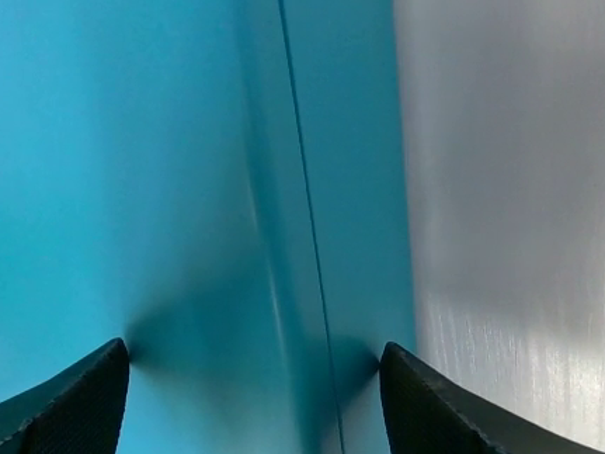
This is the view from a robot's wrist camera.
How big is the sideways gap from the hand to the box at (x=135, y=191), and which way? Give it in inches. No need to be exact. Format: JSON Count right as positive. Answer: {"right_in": -1}
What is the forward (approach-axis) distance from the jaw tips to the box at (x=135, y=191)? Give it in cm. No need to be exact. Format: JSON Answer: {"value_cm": 1}
